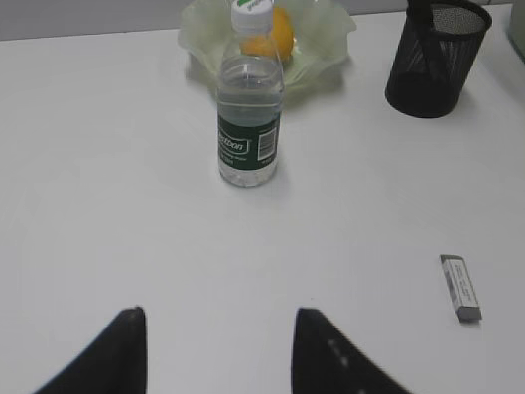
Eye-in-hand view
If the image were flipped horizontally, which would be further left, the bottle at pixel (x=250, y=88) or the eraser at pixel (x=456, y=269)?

the eraser

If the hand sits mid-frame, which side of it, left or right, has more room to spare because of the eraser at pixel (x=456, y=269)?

left

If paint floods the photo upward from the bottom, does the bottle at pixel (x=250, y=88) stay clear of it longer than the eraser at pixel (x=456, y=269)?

yes

